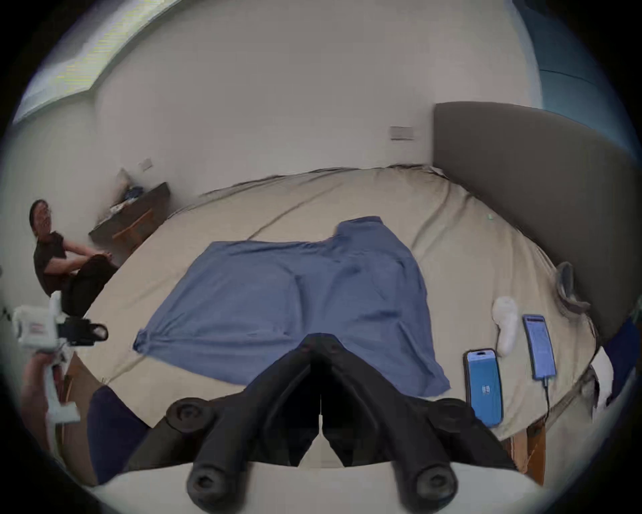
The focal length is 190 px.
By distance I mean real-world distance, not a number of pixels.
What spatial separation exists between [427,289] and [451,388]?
21.8cm

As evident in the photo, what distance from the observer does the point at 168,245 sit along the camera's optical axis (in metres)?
0.739

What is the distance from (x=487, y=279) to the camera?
0.359 m

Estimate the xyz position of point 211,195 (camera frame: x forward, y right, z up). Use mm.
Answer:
(1277, -848, 484)

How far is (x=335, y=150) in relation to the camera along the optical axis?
118.8 cm

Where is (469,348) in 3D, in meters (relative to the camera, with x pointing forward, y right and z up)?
(0.260, 0.280, -0.172)

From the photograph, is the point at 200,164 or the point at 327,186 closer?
the point at 327,186

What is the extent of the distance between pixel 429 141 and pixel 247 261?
142.3 cm

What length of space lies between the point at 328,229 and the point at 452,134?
1005mm

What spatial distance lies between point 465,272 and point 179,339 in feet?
2.344

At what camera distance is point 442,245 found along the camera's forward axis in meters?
0.481

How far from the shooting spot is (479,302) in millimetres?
322

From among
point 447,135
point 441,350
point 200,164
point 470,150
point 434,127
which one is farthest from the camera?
point 200,164

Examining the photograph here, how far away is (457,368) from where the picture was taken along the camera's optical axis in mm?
242

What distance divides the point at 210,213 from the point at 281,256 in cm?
70.9

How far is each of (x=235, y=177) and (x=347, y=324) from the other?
1.416 m

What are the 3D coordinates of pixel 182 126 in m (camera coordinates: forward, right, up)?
(0.992, -1.087, 1.030)

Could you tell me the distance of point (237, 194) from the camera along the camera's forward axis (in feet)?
3.694

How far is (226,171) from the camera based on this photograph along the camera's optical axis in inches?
50.19

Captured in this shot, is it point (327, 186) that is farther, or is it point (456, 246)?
point (327, 186)

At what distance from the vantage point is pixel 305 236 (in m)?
0.606

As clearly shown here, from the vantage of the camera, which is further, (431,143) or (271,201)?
(431,143)

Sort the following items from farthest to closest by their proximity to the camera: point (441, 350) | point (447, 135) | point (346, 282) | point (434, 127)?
point (434, 127) → point (447, 135) → point (346, 282) → point (441, 350)
